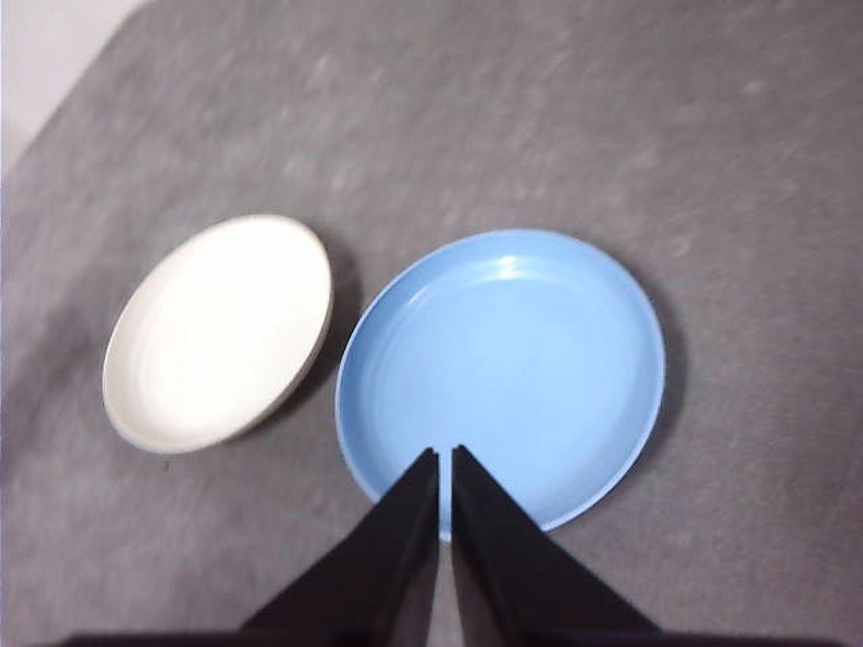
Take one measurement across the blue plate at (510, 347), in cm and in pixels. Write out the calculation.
Real span ≈ 19.7 cm
Opposite edges: (335, 397), (663, 367)
Span in the image = √((663 − 335)² + (397 − 367)²) = 329 px
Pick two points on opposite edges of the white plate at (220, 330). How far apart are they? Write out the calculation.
Real span ≈ 19.9 cm
Opposite edges: (120, 432), (316, 237)
Span in the image = √((316 − 120)² + (432 − 237)²) = 276 px
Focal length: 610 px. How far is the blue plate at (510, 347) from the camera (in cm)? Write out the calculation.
Distance = focal length × real span / span in the image = 610 × 19.7 / 329 = 36.5 cm
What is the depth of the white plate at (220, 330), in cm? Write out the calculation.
Distance = focal length × real span / span in the image = 610 × 19.9 / 276 = 44.0 cm
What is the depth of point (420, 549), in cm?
9.0
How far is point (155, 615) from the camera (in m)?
0.386
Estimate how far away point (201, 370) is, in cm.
47.1
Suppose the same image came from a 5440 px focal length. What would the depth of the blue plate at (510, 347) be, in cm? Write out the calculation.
Distance = focal length × real span / span in the image = 5440 × 19.7 / 329 = 325.7 cm
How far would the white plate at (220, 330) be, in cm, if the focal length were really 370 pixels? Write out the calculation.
Distance = focal length × real span / span in the image = 370 × 19.9 / 276 = 26.7 cm
